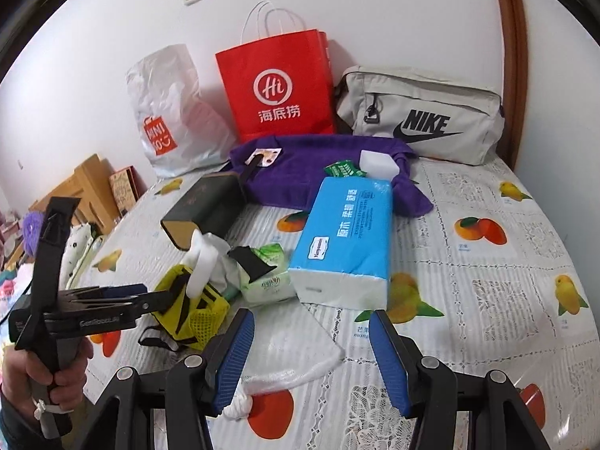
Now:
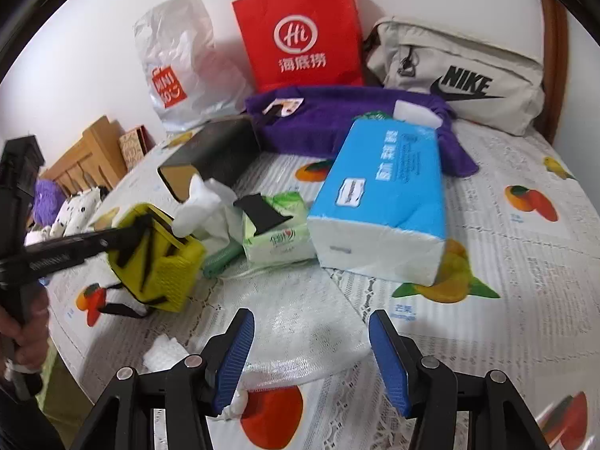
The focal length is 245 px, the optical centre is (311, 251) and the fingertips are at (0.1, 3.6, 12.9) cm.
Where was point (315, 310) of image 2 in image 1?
[298, 334]
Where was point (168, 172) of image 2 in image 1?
[170, 225]
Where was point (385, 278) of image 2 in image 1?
[349, 308]
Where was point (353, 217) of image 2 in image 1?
[320, 267]
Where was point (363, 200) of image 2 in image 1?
[327, 254]
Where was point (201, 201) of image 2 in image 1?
[203, 254]
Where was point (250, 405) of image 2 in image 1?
[255, 406]
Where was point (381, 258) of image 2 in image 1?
[343, 294]
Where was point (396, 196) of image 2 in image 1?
[351, 248]
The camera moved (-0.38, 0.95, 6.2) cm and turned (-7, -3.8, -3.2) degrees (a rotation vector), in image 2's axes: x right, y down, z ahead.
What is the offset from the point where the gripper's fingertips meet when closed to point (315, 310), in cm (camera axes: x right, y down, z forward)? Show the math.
In image 1: (298, 334)
Lens distortion: small
With the camera's turn undone = (298, 334) rotated by (7, 3.8, 3.2) degrees = (311, 301)
Shift in y = 301 - 310 = -9 px, too small to triangulate
Depth ≈ 16.8 cm
Right of the camera ≈ 0.3 cm
Down from the camera ≈ 4.2 cm
Offset = (right, down, depth) - fingertips = (0.3, 4.2, 16.8) - (0.1, 3.6, 12.9) = (0.2, 0.6, 3.9) cm
Is that point where the fingertips would close? no
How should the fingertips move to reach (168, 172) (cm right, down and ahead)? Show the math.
In image 1: (170, 225)
Lens distortion: too large to triangulate
Depth ≈ 24.2 cm
Right of the camera ≈ -16.9 cm
Down from the camera ≈ -9.3 cm
Offset = (right, down, depth) - fingertips = (-16.9, -9.3, 24.2) - (0.1, 3.6, 12.9) = (-17.0, -12.9, 11.3) cm
Is that point where the fingertips would close? no
